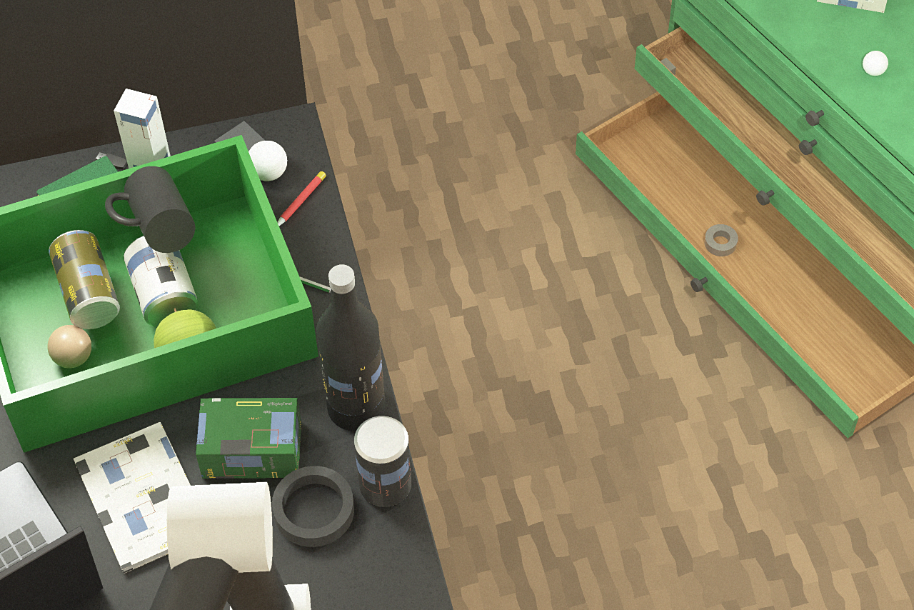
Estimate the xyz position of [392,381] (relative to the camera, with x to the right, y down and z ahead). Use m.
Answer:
(-0.117, 0.139, 3.345)

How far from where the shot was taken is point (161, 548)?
2.28 metres

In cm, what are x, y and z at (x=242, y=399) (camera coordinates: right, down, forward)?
(-27.2, 12.0, 233.8)

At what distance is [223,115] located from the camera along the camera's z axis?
2961 mm

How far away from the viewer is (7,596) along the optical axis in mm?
2100

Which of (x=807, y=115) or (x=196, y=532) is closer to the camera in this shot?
(x=196, y=532)

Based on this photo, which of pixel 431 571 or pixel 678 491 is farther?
pixel 678 491

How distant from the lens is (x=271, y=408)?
233.1 centimetres

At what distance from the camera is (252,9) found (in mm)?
2781

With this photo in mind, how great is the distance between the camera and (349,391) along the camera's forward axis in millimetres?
2300

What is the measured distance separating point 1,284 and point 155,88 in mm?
495

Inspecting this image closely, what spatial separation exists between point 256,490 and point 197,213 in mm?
981

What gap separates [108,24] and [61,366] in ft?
1.93

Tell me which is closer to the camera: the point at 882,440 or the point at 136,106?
the point at 136,106

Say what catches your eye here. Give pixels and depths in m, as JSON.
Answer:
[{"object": "book", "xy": [133, 492], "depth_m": 2.324}]

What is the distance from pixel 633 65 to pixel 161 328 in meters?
1.64

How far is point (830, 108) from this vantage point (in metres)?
3.17

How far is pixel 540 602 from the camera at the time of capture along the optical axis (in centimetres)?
310.2
